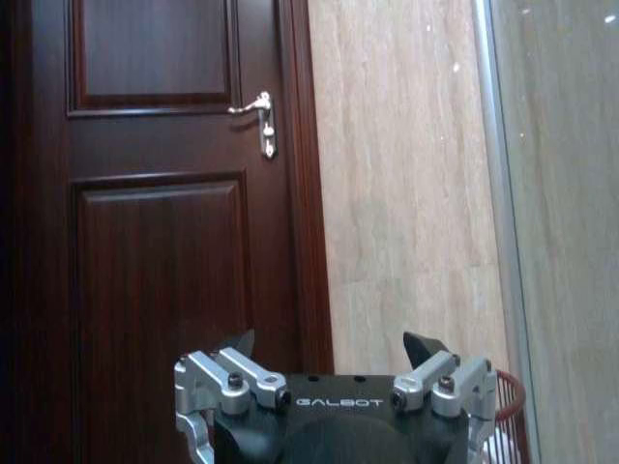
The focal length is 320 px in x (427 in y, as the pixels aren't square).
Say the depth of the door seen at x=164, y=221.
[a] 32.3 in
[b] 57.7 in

[a]

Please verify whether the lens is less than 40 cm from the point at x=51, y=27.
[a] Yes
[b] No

[b]

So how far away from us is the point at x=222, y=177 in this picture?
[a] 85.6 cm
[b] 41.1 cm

[a]

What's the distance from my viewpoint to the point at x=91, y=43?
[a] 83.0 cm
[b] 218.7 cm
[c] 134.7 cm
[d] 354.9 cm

[a]

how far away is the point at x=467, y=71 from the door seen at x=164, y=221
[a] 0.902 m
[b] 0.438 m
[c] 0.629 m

[a]

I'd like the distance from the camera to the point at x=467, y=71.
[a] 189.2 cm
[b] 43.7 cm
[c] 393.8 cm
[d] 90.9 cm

[d]

